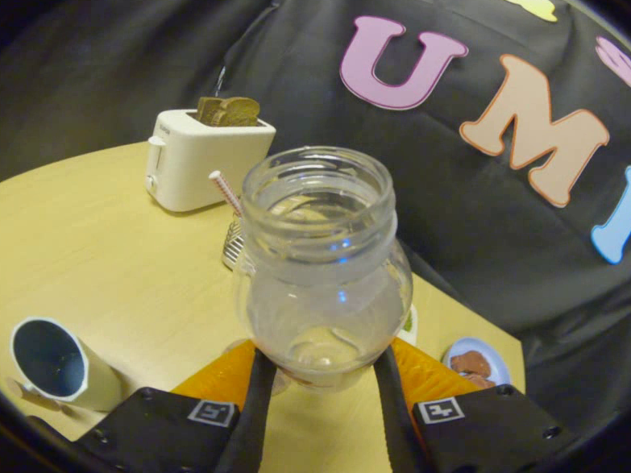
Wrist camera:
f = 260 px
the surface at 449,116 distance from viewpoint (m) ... 0.496
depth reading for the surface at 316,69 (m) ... 0.629
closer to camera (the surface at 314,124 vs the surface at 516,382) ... surface at 516,382
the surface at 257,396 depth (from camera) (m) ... 0.082
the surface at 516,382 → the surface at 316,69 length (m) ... 1.020
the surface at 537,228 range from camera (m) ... 0.456
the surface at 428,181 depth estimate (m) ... 0.588
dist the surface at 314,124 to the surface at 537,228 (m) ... 0.678
